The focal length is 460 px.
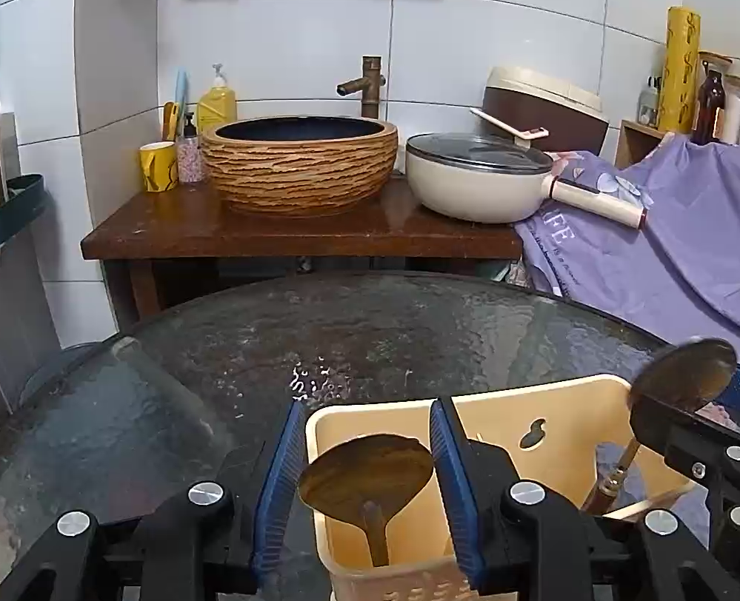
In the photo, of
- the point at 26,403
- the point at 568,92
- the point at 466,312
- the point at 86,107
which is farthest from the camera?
the point at 568,92

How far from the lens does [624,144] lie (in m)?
1.13

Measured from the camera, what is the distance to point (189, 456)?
1.083 ft

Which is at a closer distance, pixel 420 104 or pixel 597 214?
pixel 597 214

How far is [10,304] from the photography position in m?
0.68

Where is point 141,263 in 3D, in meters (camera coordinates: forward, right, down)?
(0.751, -0.416, -0.066)

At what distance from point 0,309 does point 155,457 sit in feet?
2.02

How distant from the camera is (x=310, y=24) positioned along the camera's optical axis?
3.128 ft

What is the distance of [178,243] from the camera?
72.2cm

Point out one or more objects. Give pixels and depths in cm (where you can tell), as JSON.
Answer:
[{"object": "woven basin", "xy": [304, 163], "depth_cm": 70.5}, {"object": "cream pan", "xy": [472, 178], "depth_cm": 72.4}, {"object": "round glass table", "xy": [221, 369]}, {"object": "brown metal ladle", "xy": [366, 472], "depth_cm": 11.3}, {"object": "cream plastic utensil basket", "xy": [551, 393], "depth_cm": 18.5}]

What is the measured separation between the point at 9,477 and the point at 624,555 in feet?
1.37

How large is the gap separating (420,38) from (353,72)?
0.626 feet

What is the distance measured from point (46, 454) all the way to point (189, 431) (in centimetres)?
13.7

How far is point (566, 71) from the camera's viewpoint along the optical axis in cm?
103.9

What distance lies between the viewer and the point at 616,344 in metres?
0.49

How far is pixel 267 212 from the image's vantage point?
0.78m

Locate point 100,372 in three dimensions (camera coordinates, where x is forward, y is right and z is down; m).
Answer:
(0.404, -0.276, 0.075)
